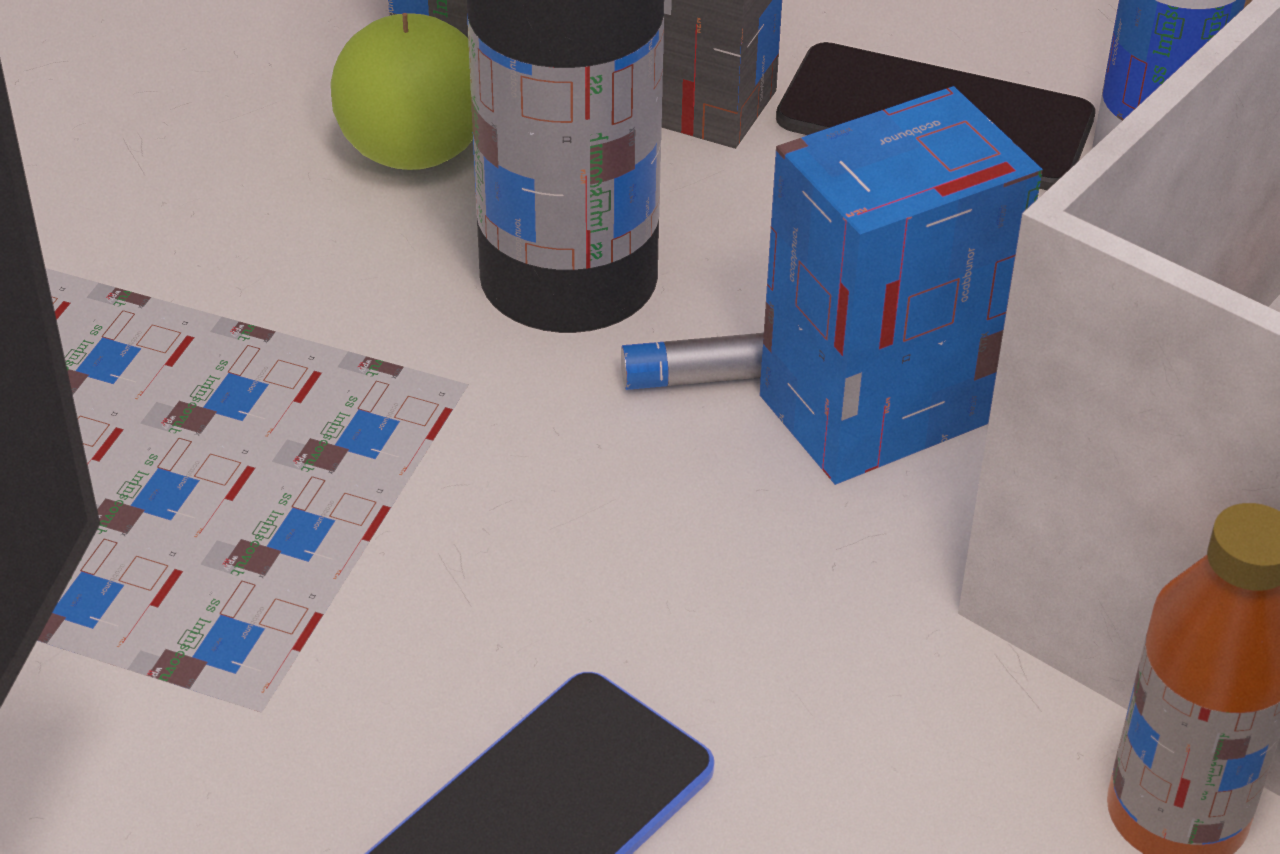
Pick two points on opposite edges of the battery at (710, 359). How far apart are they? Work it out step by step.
True span ~ 6.6 cm
Endpoints: (621, 367), (761, 355)
Span in pixels = sqrt((761 - 621)**2 + (367 - 355)**2) = 141 px
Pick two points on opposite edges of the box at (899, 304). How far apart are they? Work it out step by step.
True span ~ 16.4 cm
Endpoints: (889, 462), (912, 100)
Span in pixels = sqrt((912 - 889)**2 + (462 - 100)**2) = 363 px
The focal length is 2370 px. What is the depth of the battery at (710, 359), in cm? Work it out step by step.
Distance from the camera = focal length * true span / span in pixels = 2370 * 6.6 / 141 = 110.9 cm
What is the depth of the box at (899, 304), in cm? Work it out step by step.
Distance from the camera = focal length * true span / span in pixels = 2370 * 16.4 / 363 = 107.1 cm
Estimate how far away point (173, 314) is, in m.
1.141
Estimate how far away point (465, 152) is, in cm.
123.5
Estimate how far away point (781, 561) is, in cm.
103.1
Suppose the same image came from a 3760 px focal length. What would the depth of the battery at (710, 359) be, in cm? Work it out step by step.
Distance from the camera = focal length * true span / span in pixels = 3760 * 6.6 / 141 = 176.0 cm
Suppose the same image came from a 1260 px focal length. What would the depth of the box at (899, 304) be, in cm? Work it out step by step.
Distance from the camera = focal length * true span / span in pixels = 1260 * 16.4 / 363 = 56.9 cm
